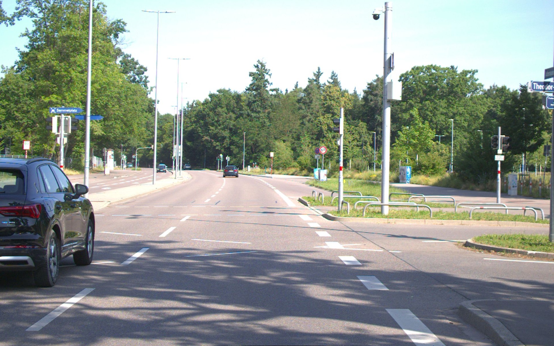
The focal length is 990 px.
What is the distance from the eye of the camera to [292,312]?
10250 mm

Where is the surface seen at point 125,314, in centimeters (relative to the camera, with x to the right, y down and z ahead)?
(-148, 143, 980)

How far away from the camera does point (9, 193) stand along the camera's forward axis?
36.1ft

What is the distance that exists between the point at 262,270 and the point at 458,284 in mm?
2907

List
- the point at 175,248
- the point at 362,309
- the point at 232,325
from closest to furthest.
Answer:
the point at 232,325 < the point at 362,309 < the point at 175,248

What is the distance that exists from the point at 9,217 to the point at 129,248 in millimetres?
6801

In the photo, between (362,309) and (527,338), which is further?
(362,309)

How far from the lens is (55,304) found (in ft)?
34.7

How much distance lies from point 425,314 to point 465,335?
127 cm

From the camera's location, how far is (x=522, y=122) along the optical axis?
60.4 m

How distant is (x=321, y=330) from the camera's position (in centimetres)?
905

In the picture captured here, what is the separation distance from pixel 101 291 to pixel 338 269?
415 cm

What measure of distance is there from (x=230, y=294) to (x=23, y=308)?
249 cm

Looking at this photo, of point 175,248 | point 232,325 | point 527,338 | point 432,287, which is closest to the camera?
point 527,338

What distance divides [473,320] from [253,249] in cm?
810

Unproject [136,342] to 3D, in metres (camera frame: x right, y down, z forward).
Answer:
(-1.18, 1.47, 8.44)

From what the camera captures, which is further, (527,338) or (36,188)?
(36,188)

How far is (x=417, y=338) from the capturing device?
8.80 m

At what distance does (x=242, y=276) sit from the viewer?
13364 millimetres

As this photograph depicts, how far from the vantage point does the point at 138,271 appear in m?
13.8

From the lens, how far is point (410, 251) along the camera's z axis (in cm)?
1726

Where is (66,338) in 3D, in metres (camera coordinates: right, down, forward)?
(-1.79, 1.45, 8.50)

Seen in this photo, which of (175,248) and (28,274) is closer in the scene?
(28,274)
